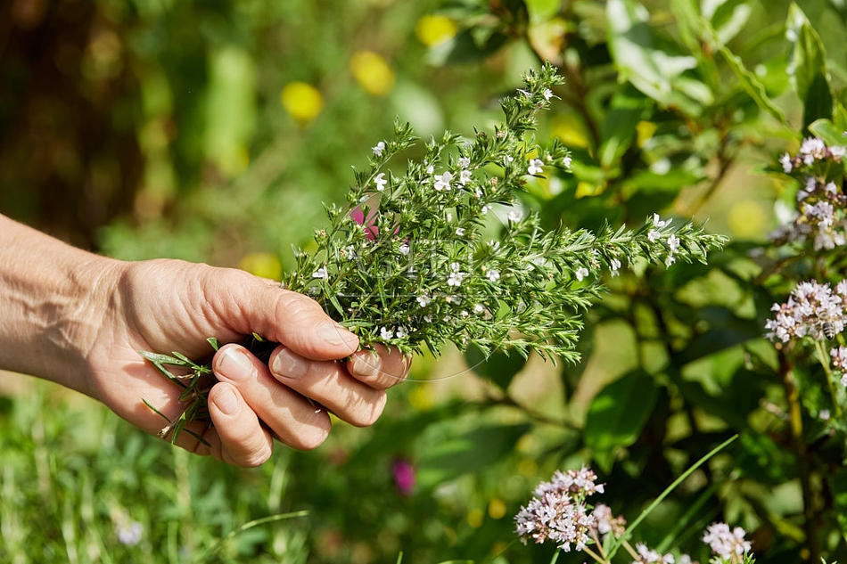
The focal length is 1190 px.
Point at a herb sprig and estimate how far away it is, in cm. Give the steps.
Pixel: (465, 247)
Opposite edges: (144, 354), (719, 238)
Span in pixels = sqrt((719 - 144)^2 + (354 - 238)^2) = 587 px
Actual span: about 22.8 cm
Distance from the camera = focal length * actual span / span in pixels = 1190 * 22.8 / 587 = 46.2 cm
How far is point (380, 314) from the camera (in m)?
0.479
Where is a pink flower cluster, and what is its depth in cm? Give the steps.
Pixel: (565, 511)
Opposite edges: (515, 522), (607, 507)
Span in pixels = sqrt((607 - 515)^2 + (522 - 507)^2) = 93 px
Actual span: about 3.7 cm
Distance from the camera = focal length * actual span / span in pixels = 1190 * 3.7 / 93 = 47.3 cm
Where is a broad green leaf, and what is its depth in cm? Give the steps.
Pixel: (469, 452)
Opposite edges: (419, 473), (530, 426)
Span in pixels = sqrt((530 - 419)^2 + (473 - 426)^2) = 121 px
Actual span: about 6.7 cm
Distance from the camera = focal length * actual span / span in pixels = 1190 * 6.7 / 121 = 65.9 cm
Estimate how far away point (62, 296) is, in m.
0.569
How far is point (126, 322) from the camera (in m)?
0.537
